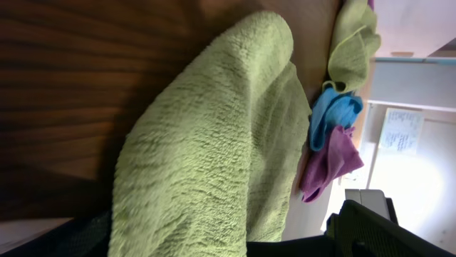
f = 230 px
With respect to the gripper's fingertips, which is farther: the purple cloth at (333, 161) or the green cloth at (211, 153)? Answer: The purple cloth.
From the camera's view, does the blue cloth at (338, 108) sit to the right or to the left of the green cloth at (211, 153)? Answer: Right.
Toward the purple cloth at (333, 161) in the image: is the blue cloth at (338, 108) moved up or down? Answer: Down.
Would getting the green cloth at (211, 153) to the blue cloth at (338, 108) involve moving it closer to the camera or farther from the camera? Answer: Farther.
